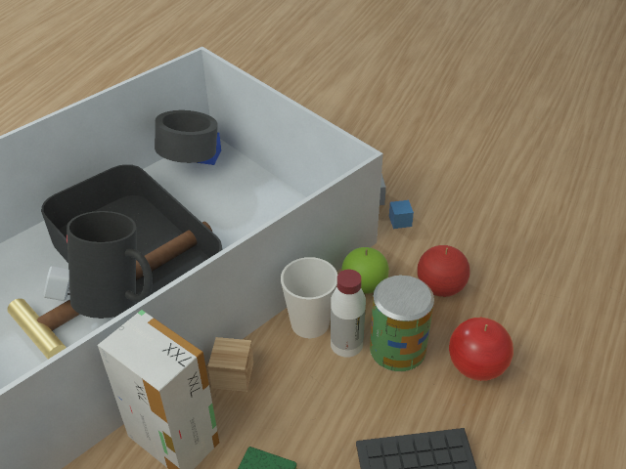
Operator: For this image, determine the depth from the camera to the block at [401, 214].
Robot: about 113.2 cm
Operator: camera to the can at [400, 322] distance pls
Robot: about 88.5 cm
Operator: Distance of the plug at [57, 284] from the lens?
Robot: about 98.4 cm
